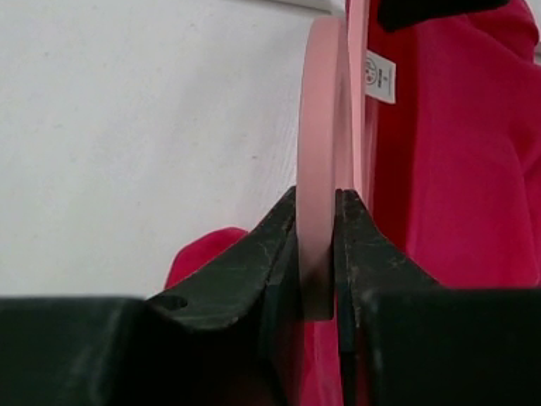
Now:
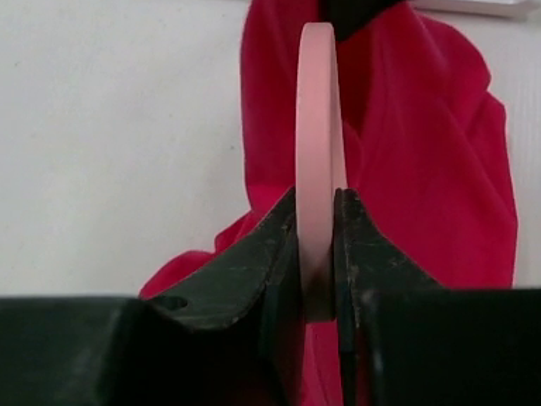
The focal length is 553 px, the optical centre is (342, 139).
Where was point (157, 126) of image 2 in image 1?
[181, 128]
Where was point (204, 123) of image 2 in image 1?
[229, 130]
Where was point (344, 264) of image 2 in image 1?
on the gripper
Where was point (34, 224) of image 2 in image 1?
[52, 214]
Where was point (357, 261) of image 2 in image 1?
on the gripper
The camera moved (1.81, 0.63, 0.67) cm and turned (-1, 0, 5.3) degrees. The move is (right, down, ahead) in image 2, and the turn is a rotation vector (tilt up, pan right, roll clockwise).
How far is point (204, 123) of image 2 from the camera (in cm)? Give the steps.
In image 1: (229, 130)
Lens distortion: small
Corrected for the turn = (229, 130) rotated by (1, 0, -5.3) degrees = (228, 131)
Disparity in x = 228 - 204 = 24 px
Pixels from centre = 228 - 342 = -114 px
Depth = (focal length * move right - pixels from centre * move ahead) / disparity = (553 * 1.81 - (-114) * 0.67) / 24 = (1000.93 - (-76.38)) / 24 = 1077.31 / 24 = 44.9 cm
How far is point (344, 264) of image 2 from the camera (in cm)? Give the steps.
In image 1: it moves with the camera, so can't triangulate
Estimated depth ~ 9.2 cm
